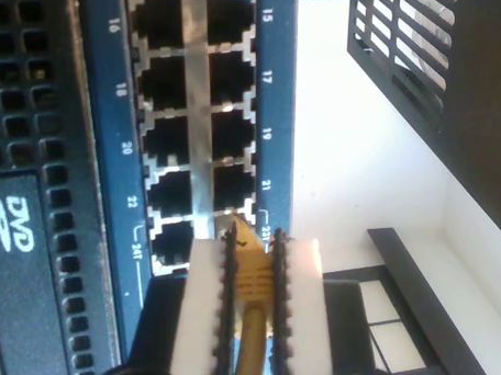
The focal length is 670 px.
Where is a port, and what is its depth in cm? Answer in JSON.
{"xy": [162, 83], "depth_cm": 14.3}
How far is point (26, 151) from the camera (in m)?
0.131
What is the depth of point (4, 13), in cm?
11.9
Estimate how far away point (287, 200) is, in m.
0.163
